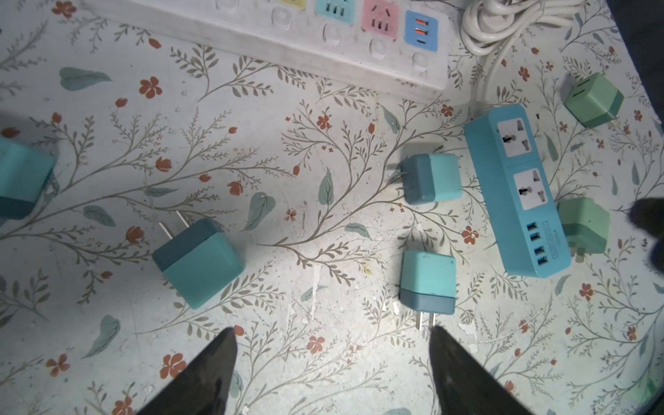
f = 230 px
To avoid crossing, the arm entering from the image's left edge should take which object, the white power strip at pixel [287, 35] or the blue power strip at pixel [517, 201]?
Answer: The white power strip
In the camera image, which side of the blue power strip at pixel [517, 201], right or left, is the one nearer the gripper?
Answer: Left
